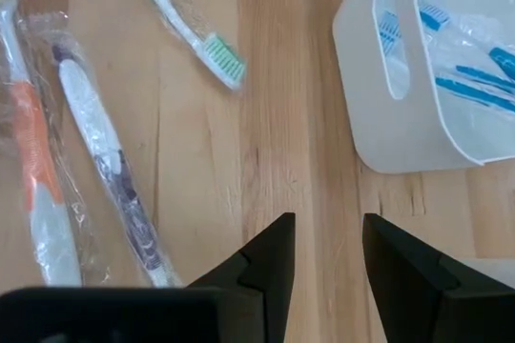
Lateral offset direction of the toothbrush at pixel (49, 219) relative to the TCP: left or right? left
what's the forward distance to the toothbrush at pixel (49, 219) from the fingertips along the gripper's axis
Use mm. 27 mm
